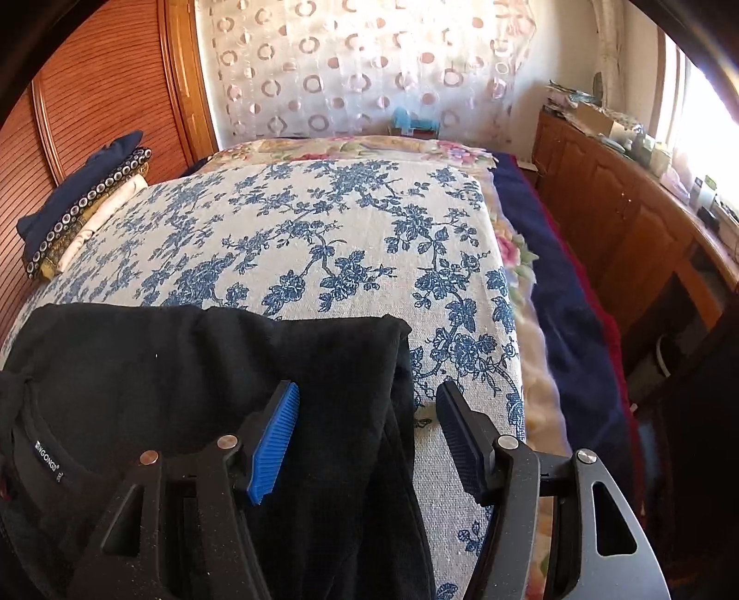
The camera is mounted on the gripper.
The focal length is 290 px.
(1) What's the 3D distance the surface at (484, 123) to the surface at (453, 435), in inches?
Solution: 79.4 inches
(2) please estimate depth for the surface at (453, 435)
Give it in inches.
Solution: 3.6 inches
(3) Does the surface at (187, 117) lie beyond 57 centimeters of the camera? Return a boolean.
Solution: true
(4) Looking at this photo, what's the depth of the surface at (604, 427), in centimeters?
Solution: 27.4 centimeters
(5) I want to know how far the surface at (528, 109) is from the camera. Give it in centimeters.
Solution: 130.8 centimeters
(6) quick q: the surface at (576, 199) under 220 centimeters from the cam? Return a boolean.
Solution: true
